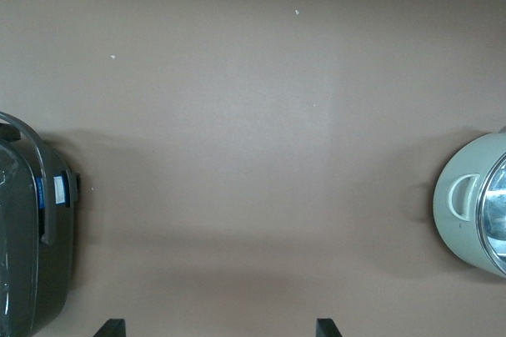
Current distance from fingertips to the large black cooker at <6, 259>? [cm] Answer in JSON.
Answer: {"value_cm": 41.2}
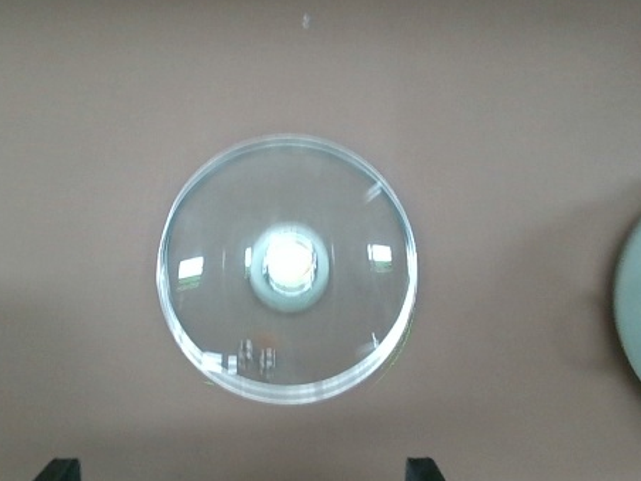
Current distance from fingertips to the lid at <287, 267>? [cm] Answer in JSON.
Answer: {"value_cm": 33.8}
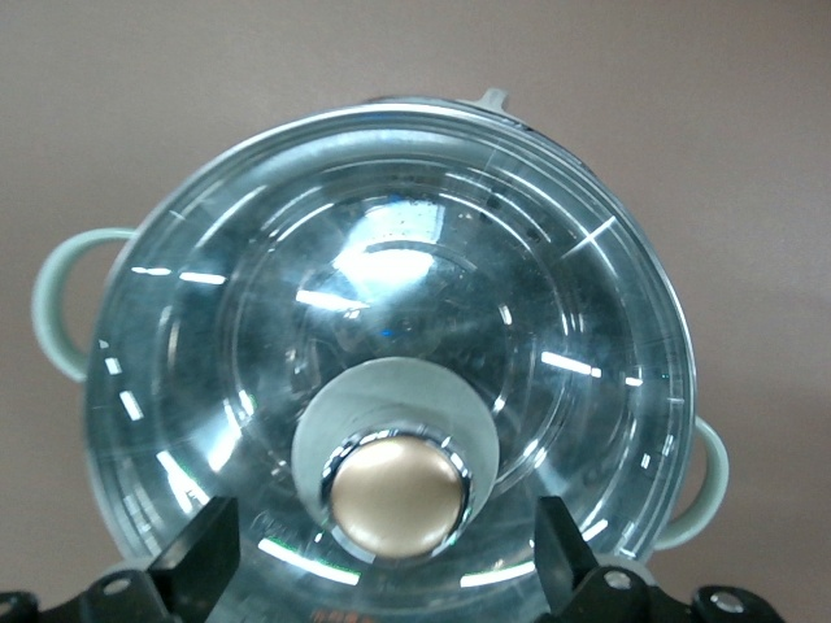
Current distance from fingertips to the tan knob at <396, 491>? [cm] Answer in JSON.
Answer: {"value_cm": 2.8}
